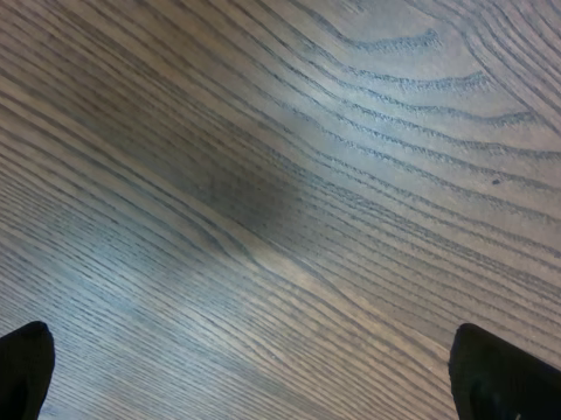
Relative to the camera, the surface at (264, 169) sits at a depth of 182 millimetres.
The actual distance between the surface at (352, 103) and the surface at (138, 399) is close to 205 millimetres.
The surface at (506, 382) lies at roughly 73 millimetres from the camera.
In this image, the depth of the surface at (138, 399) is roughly 220 millimetres.
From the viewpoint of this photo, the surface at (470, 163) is 191 millimetres away.
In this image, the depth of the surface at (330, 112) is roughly 176 millimetres.
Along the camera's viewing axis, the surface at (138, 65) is 161 millimetres out.
